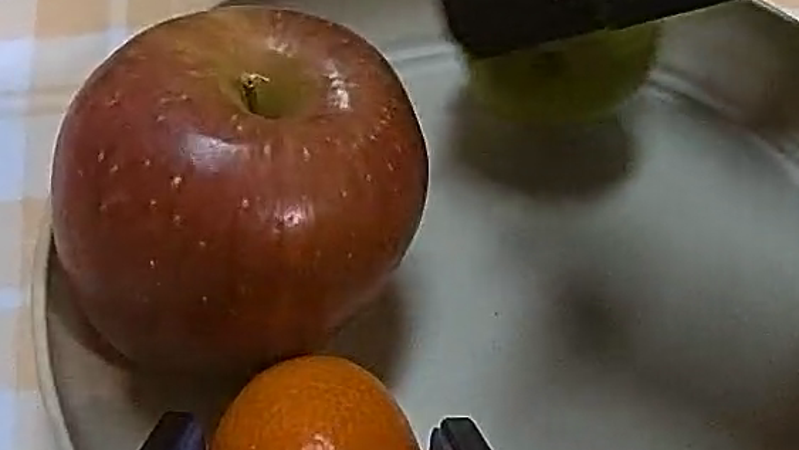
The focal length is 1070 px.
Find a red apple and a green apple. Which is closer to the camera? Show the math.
Red apple: pixel (241, 166), depth ≈ 16.1 cm
Green apple: pixel (564, 83), depth ≈ 21.2 cm
Compare the depths: 16.1 < 21.2
Answer: red apple
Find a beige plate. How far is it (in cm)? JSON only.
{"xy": [723, 301], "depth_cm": 21.1}
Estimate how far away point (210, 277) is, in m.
0.160
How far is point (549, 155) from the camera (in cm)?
23.5
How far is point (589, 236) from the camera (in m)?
0.221
